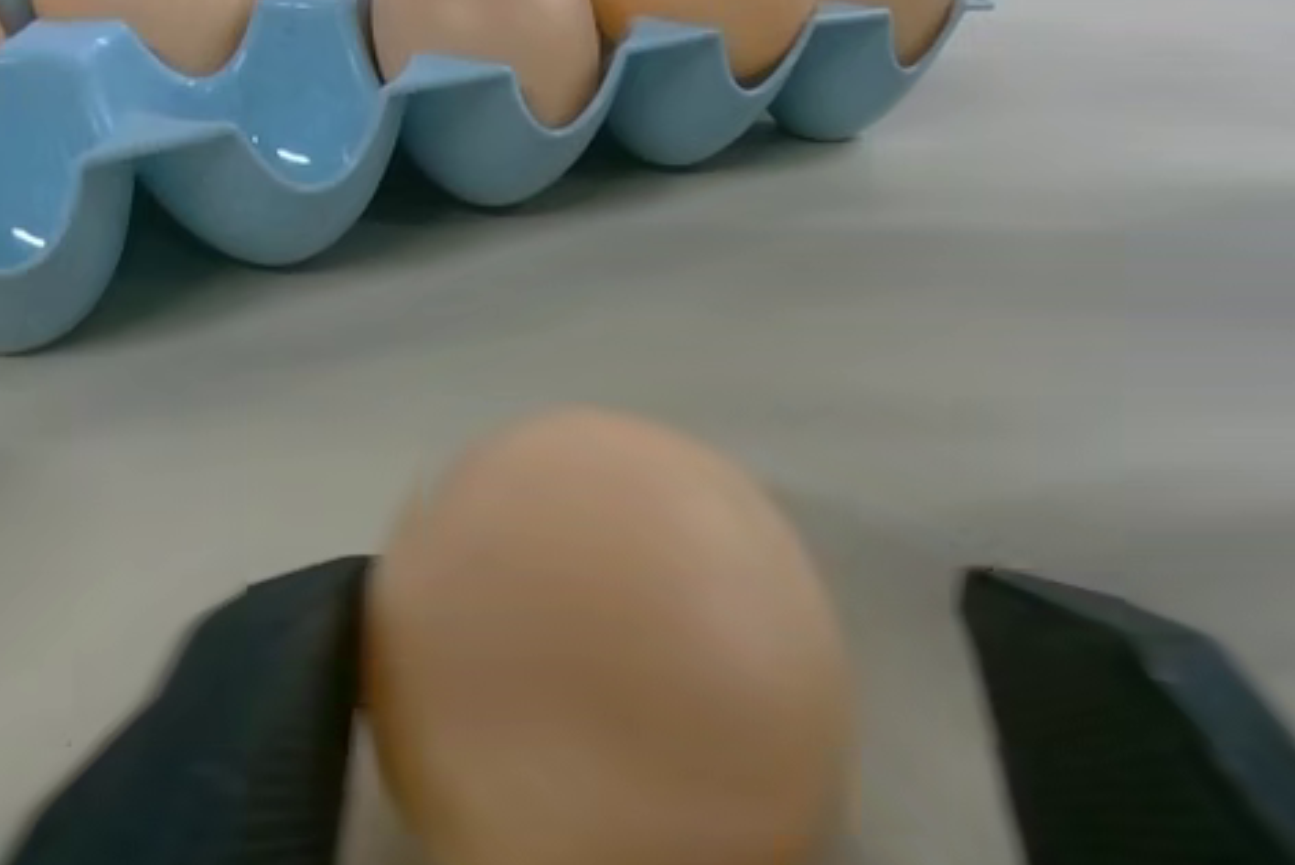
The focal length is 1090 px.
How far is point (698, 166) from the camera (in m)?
0.247
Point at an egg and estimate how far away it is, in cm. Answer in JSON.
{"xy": [613, 685], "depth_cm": 8.4}
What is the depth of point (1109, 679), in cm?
8.0
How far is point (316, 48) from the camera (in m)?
0.199
